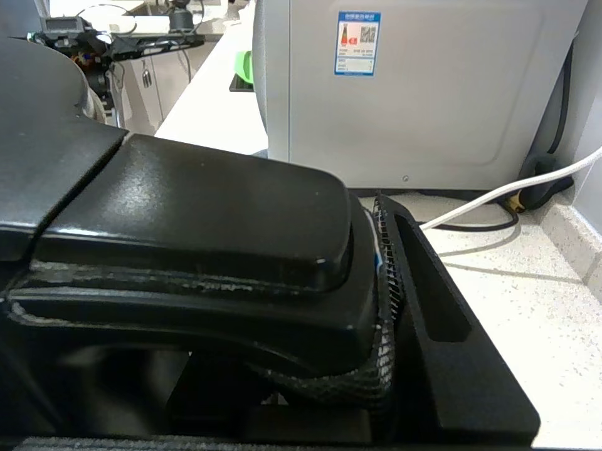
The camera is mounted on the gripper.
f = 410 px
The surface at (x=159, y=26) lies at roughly 143.0 centimeters from the camera.
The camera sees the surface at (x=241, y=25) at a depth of 143.5 centimeters.
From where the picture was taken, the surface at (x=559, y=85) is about 47.9 centimeters away.
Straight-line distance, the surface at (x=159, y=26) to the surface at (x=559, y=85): 136.0 centimeters.
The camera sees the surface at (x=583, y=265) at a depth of 44.4 centimeters.
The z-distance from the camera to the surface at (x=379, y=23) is 42.2 centimeters.
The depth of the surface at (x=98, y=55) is 125.4 centimeters.
